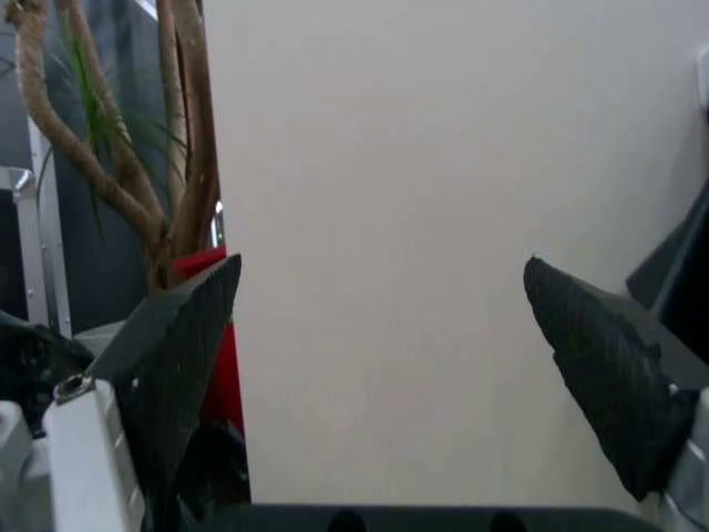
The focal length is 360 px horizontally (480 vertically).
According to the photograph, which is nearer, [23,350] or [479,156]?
[479,156]

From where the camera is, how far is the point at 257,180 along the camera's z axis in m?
0.487

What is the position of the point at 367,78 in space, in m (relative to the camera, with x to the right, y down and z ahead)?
(0.019, -0.183, 0.456)

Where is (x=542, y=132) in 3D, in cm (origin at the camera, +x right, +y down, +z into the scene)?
(22.4, -12.1, 41.9)

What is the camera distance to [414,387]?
0.455 meters

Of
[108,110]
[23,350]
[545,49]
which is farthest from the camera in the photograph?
[108,110]

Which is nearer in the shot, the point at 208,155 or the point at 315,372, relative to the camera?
the point at 315,372

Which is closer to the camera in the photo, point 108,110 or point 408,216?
point 408,216

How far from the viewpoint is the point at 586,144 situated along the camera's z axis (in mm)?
410

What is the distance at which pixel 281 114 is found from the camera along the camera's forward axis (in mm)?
478

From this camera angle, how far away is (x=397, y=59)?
44.8cm

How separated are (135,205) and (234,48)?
0.545 m

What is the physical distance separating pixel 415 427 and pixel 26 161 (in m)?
1.090

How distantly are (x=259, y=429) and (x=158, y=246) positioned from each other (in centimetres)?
55.2

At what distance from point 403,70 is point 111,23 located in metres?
1.154

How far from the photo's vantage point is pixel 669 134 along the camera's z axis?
0.394m

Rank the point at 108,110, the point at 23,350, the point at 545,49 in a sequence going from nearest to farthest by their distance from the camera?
the point at 545,49, the point at 23,350, the point at 108,110

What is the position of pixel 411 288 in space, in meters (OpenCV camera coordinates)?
(0.075, 0.018, 0.453)

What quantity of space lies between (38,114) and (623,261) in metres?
1.047

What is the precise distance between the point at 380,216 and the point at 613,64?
0.295 meters

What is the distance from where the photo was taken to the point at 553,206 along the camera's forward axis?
41.9 cm

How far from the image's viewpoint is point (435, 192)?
1.456 ft

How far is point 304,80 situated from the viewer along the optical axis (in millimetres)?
471
